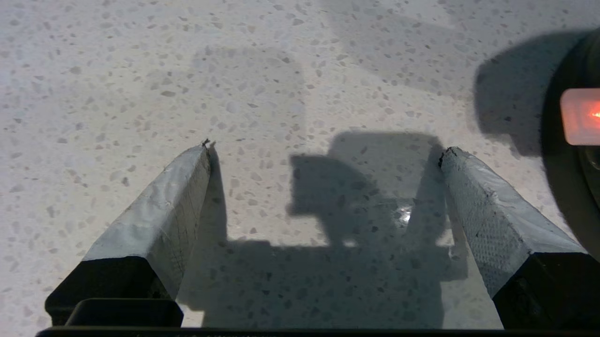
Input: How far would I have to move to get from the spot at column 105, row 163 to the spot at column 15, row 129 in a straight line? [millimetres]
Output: 43 millimetres
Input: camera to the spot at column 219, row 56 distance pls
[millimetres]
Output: 138 millimetres
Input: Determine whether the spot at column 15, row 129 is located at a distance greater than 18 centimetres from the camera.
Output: Nope
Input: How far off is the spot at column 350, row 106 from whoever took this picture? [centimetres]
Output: 13.4 centimetres
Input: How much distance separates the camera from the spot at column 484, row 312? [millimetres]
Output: 118 millimetres
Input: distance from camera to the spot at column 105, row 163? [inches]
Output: 5.0 inches
